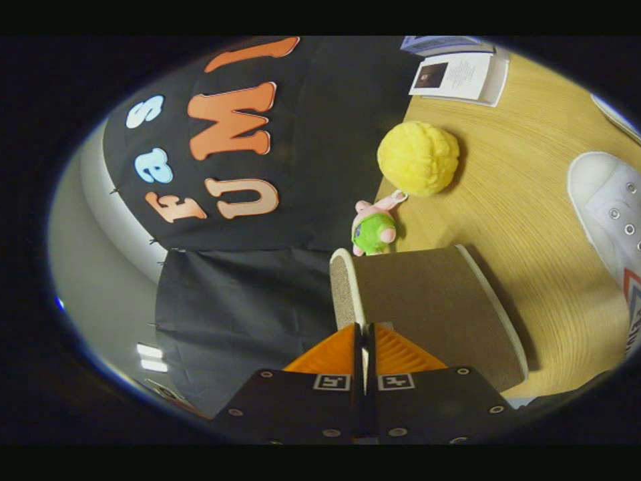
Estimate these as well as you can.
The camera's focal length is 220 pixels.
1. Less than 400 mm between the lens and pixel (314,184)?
no
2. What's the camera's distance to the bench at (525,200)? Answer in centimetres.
15 cm
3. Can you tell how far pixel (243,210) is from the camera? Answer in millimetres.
890 mm
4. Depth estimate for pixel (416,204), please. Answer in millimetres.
418 mm
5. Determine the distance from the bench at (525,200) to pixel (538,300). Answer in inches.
5 in
